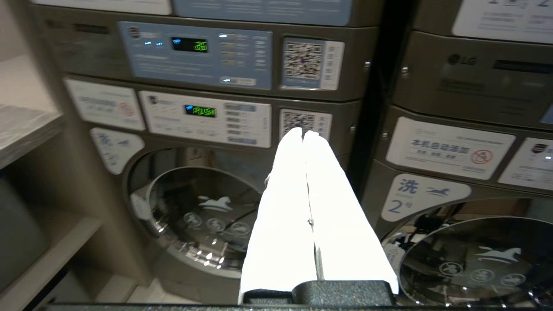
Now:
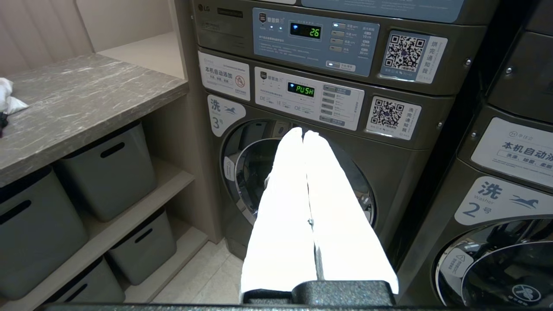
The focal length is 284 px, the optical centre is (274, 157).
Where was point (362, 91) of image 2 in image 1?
[267, 106]
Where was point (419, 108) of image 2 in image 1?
[329, 116]
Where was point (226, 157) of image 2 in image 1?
[134, 194]
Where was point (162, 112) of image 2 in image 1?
[35, 157]
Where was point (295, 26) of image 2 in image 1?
[177, 40]
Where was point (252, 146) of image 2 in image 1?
[162, 178]
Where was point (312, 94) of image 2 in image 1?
[213, 115]
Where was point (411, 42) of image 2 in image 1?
[308, 49]
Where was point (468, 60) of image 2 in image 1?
[367, 62]
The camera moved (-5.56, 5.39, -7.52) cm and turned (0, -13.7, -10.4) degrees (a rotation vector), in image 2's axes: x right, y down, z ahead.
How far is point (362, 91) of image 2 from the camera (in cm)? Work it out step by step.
Match in image 1: (267, 106)
Lens distortion: small
Corrected for the turn = (267, 106) rotated by (0, 13.7, 10.4) degrees = (345, 110)
Disparity in y = 110 - 91 = 19 px
Pixels from centre = 110 - 157 = -47 px
Depth = (focal length * move down - pixels from centre * move ahead) / disparity = (284 * 5.39 - (-47) * (-7.52)) / 19 = (1530.76 - 353.44) / 19 = 1177.32 / 19 = 62.0 cm
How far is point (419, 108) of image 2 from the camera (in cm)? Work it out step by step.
Match in image 1: (329, 116)
Lens distortion: small
Corrected for the turn = (329, 116) rotated by (0, 13.7, 10.4) degrees = (411, 131)
Disparity in y = 131 - 108 = 23 px
Pixels from centre = 131 - 157 = -26 px
Depth = (focal length * move down - pixels from centre * move ahead) / disparity = (284 * 5.39 - (-26) * (-7.52)) / 23 = (1530.76 - 195.52) / 23 = 1335.24 / 23 = 58.1 cm
